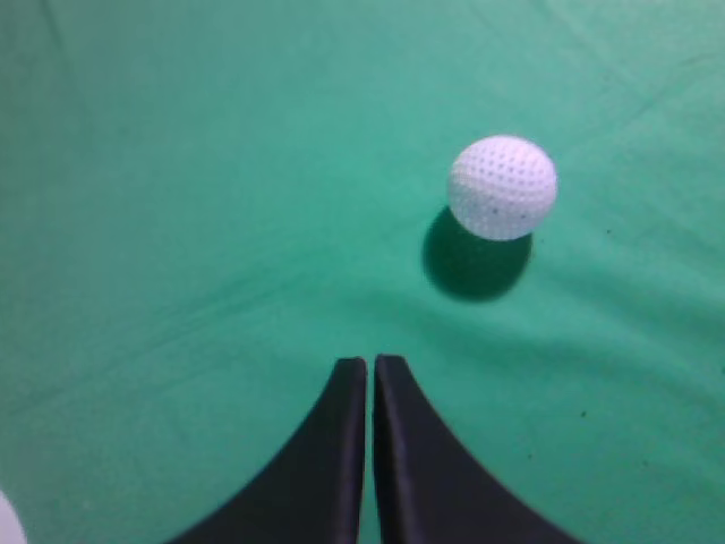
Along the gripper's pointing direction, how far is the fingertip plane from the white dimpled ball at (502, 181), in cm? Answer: 9.6 centimeters
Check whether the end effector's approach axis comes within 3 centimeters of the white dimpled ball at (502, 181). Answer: no
